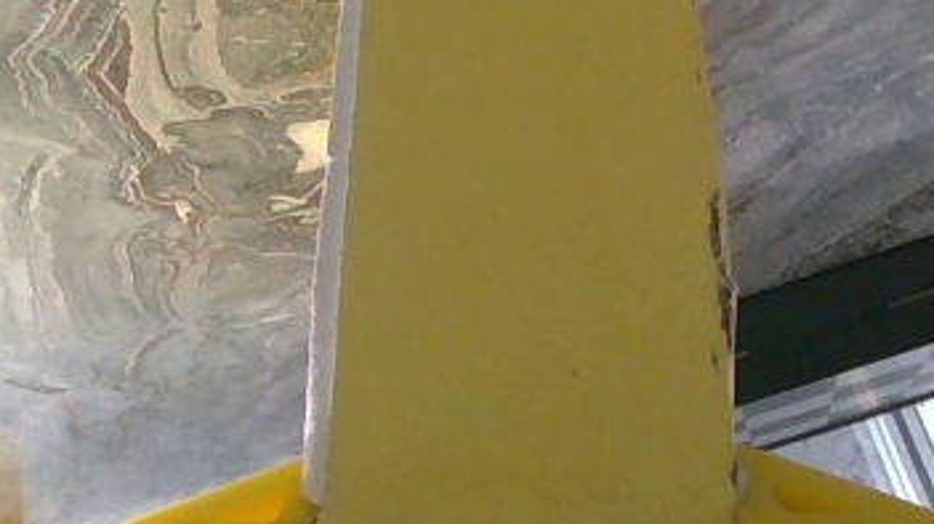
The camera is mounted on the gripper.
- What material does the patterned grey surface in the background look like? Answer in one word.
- Marble
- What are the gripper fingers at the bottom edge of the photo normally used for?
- Grasping and holding objects
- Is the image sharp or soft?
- The image is rather soft, with little fine detail.
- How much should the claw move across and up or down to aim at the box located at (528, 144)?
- 0.1 centimetres right and 3.3 centimetres up, then it's aligned.
